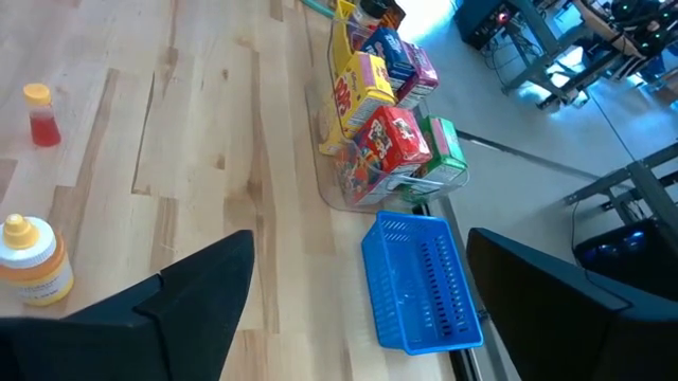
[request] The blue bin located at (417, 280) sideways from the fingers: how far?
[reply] Centering the tool tip on the blue bin located at (417, 280) calls for a sideways translation of 9.4 cm to the right.
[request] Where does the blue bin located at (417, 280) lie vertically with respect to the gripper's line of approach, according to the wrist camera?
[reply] Looking through the wrist camera, the vertical separation between the gripper's forward line and the blue bin located at (417, 280) is 21.4 cm down.
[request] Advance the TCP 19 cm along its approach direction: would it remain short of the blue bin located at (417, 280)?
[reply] Yes
